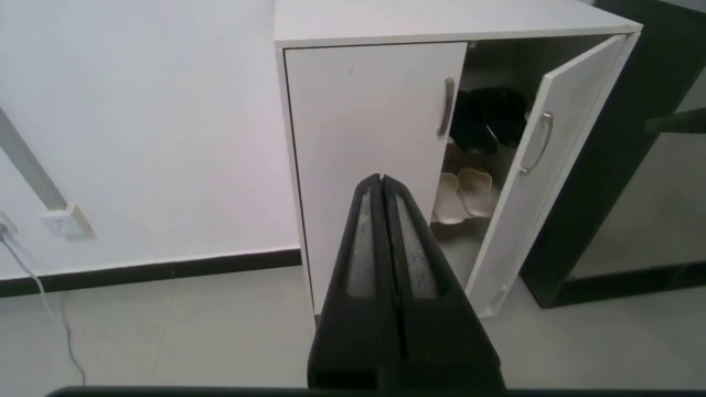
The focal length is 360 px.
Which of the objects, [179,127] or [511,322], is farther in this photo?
[511,322]

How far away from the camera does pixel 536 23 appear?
0.510 metres

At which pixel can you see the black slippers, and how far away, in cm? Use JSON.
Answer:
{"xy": [491, 116], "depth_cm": 73.1}

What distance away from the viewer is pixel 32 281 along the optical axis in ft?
3.405

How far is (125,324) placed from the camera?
1.009 m

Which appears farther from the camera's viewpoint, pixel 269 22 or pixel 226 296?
pixel 226 296

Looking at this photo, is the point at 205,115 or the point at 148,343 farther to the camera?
the point at 148,343

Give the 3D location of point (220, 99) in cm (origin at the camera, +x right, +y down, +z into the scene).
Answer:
(-28.4, -21.9, 78.0)

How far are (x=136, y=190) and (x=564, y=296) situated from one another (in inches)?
46.98

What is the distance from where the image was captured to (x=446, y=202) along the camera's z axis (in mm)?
851

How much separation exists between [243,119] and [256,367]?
62.7 cm

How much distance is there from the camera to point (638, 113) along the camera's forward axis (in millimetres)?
686

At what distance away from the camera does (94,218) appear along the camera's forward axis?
3.057 ft

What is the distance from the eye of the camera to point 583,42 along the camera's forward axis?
60.7 cm

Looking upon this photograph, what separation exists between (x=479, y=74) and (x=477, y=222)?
448 mm

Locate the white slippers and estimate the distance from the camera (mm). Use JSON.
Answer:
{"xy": [462, 193], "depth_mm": 882}

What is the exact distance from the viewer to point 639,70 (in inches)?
26.83

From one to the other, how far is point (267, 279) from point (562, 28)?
95.2 cm

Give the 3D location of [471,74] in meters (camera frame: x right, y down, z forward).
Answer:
(0.275, -0.292, 0.831)
